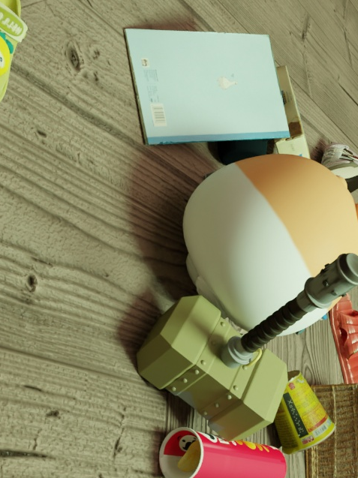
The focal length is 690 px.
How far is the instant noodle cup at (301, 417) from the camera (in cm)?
115.2
